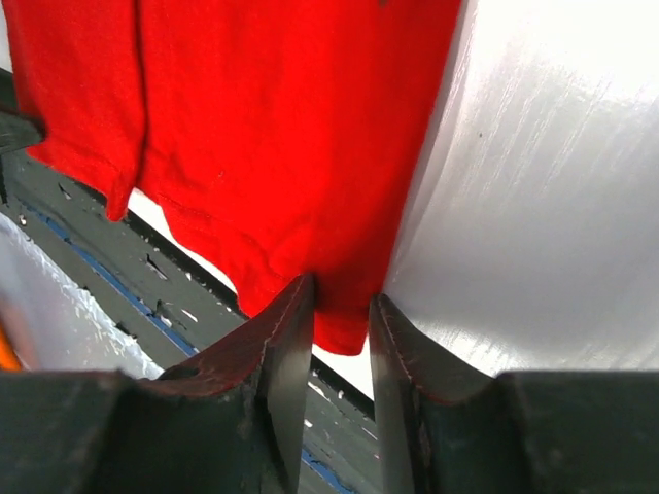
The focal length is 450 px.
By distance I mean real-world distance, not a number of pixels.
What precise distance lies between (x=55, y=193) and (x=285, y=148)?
24.1 centimetres

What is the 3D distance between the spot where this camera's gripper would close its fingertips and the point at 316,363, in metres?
0.06

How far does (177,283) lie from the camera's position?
0.24 metres

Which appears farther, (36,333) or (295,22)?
(36,333)

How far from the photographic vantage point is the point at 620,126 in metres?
0.09

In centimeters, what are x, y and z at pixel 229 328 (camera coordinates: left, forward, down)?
(5.1, 22.8, 4.2)

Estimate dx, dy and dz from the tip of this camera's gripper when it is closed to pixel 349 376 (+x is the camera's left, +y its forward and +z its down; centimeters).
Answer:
(-0.6, 3.0, 3.5)

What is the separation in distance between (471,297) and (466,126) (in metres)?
0.05

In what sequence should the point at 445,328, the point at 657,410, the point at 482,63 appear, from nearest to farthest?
1. the point at 657,410
2. the point at 482,63
3. the point at 445,328

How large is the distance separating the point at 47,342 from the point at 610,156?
22.74 inches

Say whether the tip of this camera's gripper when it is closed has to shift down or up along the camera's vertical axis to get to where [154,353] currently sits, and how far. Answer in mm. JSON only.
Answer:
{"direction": "down", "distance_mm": 55}

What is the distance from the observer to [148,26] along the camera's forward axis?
0.527ft

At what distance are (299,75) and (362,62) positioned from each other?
2.2 centimetres

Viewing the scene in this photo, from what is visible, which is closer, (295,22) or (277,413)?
(277,413)

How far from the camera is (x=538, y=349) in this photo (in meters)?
0.12

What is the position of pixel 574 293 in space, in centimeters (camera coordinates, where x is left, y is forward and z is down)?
(-6.0, 10.7, 1.1)

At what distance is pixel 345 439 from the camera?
20.0cm

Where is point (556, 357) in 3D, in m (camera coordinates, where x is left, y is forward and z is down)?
(-0.061, 0.117, 0.030)

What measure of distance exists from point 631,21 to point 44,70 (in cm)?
23.5

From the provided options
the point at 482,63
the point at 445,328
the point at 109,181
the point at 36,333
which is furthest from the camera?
the point at 36,333

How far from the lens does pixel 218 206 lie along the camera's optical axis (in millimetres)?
171

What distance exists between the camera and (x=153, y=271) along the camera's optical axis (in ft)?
0.84

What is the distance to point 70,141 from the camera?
0.23 m

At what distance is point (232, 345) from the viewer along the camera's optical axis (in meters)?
0.10

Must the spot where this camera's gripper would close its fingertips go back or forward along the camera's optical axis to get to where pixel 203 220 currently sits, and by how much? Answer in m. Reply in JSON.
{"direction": "forward", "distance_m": 0.030}

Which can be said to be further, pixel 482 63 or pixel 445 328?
pixel 445 328
